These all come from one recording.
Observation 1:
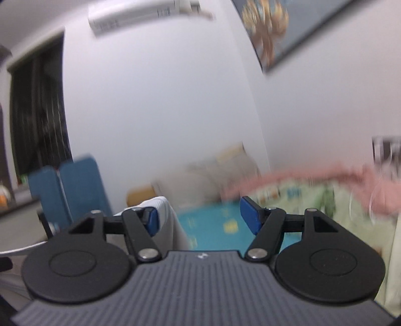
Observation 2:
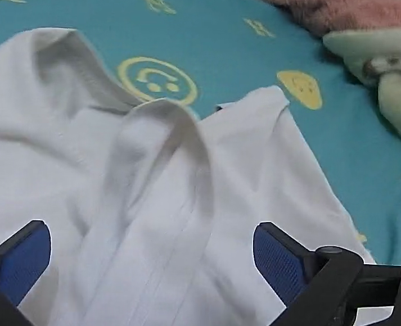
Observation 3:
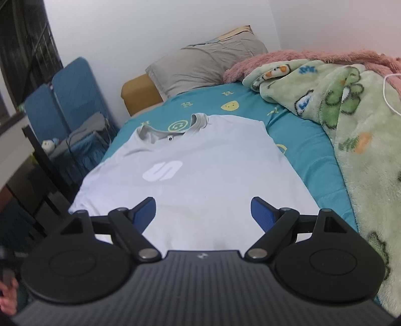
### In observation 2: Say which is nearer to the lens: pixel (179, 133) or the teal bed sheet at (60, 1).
Pixel (179, 133)

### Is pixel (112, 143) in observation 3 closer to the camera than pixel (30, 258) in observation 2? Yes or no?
No

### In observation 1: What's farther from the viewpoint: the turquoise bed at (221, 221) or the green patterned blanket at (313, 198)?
The turquoise bed

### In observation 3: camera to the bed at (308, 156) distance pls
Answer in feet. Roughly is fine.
About 1 foot

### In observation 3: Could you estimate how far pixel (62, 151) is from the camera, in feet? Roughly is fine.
About 3 feet

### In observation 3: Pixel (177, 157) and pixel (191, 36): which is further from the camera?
Pixel (191, 36)

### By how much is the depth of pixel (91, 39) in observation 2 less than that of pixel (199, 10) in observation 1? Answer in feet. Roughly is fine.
3 feet

